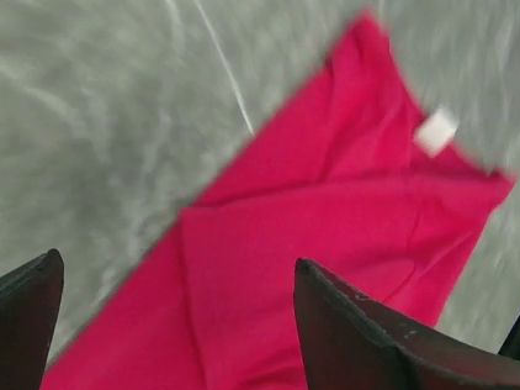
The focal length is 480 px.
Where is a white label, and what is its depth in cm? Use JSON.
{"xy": [436, 132], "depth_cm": 40.3}
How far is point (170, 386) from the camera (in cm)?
31.5
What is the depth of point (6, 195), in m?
0.287
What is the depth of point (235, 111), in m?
0.351
